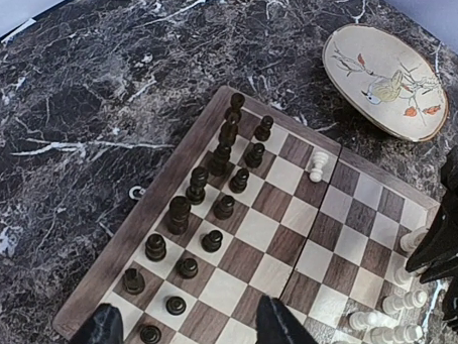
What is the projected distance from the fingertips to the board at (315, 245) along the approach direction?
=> About 152 millimeters along the axis.
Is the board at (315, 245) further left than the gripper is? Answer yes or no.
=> no
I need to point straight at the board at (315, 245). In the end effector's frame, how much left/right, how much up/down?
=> Shift 113 millimeters right and 115 millimeters down.
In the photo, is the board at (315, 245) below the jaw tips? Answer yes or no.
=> No.
